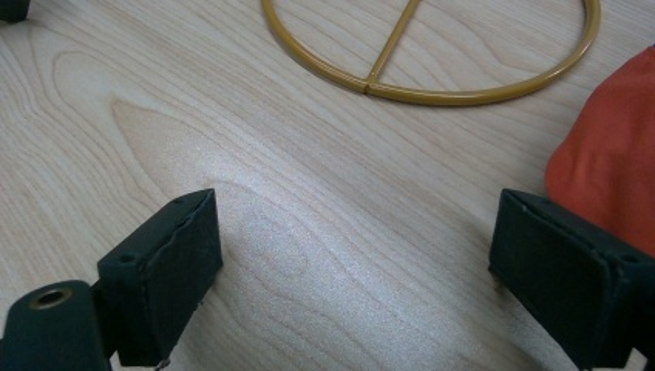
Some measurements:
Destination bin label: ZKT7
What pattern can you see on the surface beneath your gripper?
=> It has a pale wood-grain pattern with curving lines.
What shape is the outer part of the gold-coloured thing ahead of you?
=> A round ring
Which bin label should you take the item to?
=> ZKT7
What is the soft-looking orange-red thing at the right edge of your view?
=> It looks like a piece of fabric or a cloth item, but only part of it is in view.
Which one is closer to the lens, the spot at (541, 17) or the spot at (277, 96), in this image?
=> spot at (277, 96)
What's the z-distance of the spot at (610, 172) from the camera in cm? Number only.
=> 9.0
